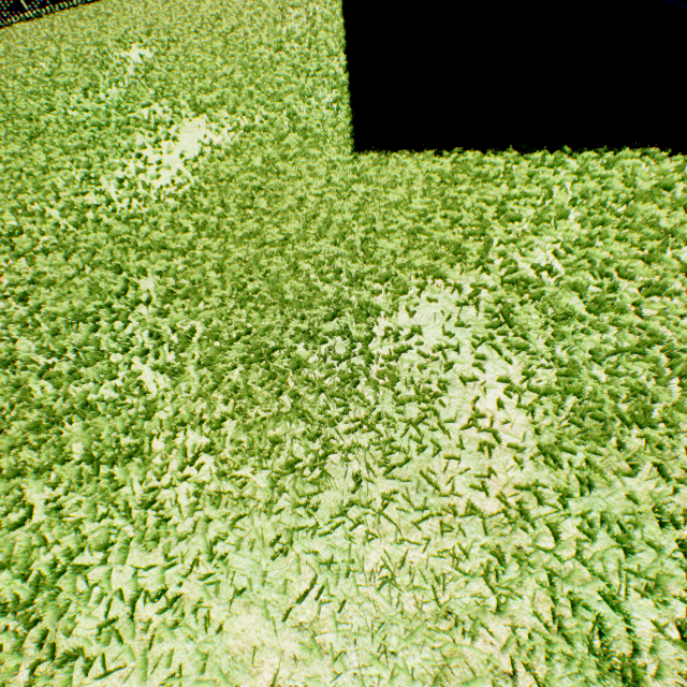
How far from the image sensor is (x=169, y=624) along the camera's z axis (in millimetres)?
1975

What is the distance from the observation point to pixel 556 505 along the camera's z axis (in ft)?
6.63

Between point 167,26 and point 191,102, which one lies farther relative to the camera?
point 167,26

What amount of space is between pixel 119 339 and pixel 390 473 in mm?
2762

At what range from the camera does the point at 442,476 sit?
86.7 inches

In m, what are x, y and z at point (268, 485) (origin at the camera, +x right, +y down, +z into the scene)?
(-0.49, 0.94, 2.27)

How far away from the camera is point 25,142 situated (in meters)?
6.53

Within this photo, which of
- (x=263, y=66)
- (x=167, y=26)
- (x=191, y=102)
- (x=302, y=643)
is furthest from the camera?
(x=167, y=26)

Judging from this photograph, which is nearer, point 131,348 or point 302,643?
point 302,643

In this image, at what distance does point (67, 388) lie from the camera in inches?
120

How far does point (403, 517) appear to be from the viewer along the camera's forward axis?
2094mm

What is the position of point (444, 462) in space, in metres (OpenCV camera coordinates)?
(0.63, 0.74, 2.13)

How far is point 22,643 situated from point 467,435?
2.97 m

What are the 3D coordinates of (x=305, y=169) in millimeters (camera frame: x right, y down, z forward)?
(-494, -2261, 4453)

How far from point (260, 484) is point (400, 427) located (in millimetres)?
1043

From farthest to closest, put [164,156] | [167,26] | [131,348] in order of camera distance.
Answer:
[167,26] > [164,156] > [131,348]

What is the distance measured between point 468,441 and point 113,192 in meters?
5.69

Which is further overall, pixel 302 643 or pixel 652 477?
pixel 652 477

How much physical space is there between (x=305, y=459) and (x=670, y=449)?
2278 millimetres

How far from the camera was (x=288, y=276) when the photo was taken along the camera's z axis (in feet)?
11.1

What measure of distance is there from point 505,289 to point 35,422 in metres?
4.04

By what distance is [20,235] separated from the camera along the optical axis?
4672mm

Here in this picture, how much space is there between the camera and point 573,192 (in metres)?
3.50
